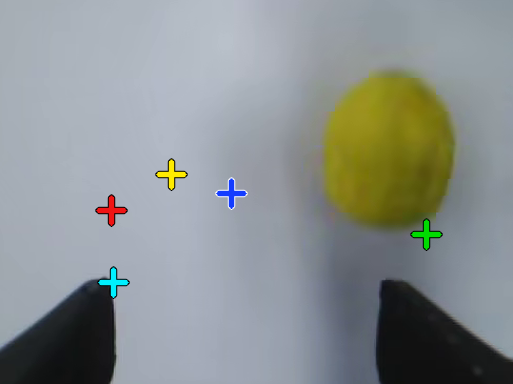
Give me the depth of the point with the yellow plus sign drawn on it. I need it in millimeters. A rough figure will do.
305mm
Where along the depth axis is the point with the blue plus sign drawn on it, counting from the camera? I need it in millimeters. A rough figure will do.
304mm
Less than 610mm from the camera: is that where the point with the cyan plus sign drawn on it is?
Yes
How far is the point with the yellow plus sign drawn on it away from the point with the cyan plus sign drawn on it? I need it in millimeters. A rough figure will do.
83mm
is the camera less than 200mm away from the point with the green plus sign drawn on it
No
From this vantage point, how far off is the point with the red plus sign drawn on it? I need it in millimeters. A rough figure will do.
315mm
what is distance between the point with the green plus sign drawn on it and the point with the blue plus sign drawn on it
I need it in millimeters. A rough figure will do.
112mm
